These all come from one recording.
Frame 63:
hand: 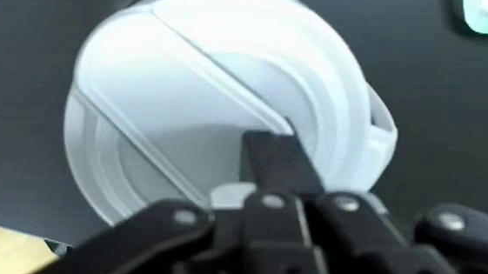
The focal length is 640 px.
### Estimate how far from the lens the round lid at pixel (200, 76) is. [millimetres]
168 mm

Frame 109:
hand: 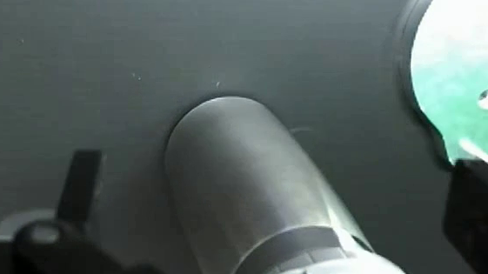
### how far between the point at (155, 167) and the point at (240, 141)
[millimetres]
121 mm

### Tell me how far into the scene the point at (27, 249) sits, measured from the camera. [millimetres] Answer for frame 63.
1389 mm

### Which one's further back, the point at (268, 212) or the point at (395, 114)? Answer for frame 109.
the point at (395, 114)

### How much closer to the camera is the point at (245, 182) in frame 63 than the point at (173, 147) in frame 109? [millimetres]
295 mm

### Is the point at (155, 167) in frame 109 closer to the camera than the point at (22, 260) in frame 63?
yes

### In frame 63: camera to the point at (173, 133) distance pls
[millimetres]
174 mm

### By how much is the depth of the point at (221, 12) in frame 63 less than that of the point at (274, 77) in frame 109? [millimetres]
319 mm

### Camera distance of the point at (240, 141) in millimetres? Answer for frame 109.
387 mm

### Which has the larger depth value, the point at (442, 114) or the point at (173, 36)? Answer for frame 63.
the point at (442, 114)

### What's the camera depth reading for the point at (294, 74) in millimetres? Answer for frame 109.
487 mm

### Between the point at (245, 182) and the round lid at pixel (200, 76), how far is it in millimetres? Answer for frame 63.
32 mm

